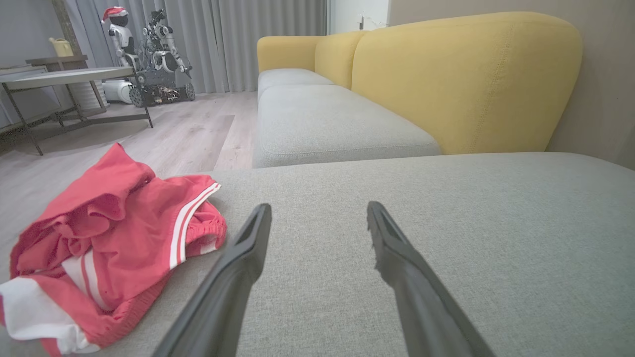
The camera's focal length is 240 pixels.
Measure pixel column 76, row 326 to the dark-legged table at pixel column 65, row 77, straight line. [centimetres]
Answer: It comes to 196.6 cm.
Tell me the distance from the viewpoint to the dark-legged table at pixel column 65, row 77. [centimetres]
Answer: 137.6 cm from the camera.
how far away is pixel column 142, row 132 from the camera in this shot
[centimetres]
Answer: It's roughly 186.7 cm from the lens.
